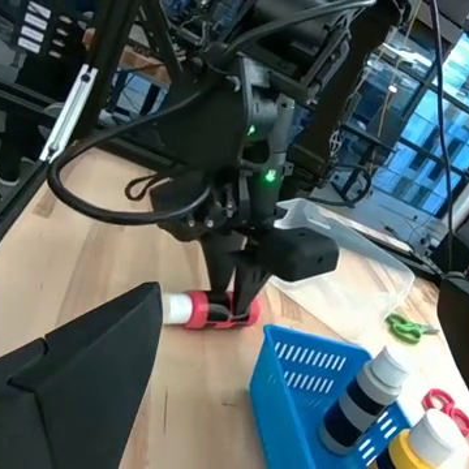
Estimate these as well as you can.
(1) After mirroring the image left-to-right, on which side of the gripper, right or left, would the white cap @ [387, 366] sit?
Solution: Left.
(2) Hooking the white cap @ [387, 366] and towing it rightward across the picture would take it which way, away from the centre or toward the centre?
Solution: Away from the centre.
